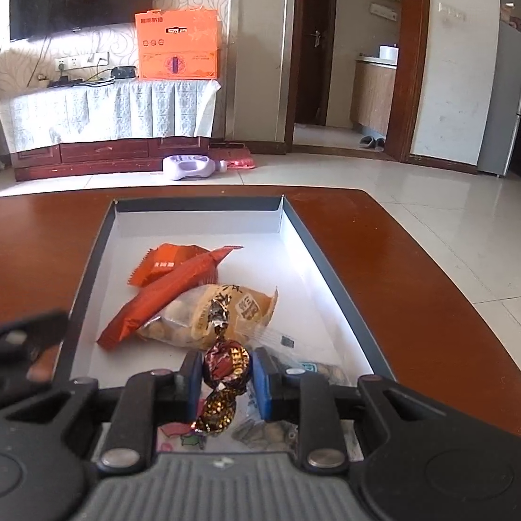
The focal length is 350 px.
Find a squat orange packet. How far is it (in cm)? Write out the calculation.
Location: (167, 262)
Endpoints: (128, 278), (189, 245)
Size in pixels = √((189 − 128)² + (278 − 245)²) = 69 px
Real size ≈ 5.6 cm
Depth = focal length × real size / size in pixels = 350 × 5.6 / 69 = 28.4 cm
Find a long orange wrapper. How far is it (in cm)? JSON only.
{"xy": [167, 295], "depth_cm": 22.9}
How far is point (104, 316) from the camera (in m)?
0.247
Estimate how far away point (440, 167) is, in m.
2.399
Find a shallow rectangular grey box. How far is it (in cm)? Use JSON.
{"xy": [328, 273], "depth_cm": 24.2}
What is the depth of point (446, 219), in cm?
155.8
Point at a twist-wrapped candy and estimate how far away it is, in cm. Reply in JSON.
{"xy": [226, 364], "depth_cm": 12.6}
